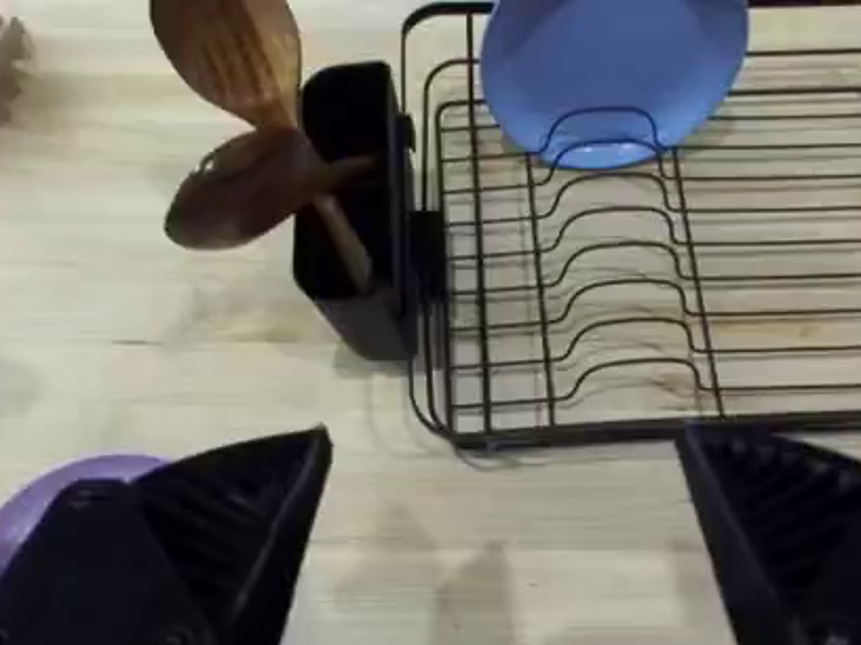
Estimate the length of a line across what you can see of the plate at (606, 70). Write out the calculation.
Physical size ≈ 17.0 cm
Edges: (484, 84), (731, 84)
Size in pixels = 731 − 484 = 247 px
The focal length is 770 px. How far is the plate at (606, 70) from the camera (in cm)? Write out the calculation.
Depth = focal length × physical size / size in pixels = 770 × 17.0 / 247 = 53.0 cm
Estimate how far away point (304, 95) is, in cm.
45.0
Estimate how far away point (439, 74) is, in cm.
60.8
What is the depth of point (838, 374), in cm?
51.5
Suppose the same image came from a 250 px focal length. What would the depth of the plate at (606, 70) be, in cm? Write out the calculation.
Depth = focal length × physical size / size in pixels = 250 × 17.0 / 247 = 17.2 cm
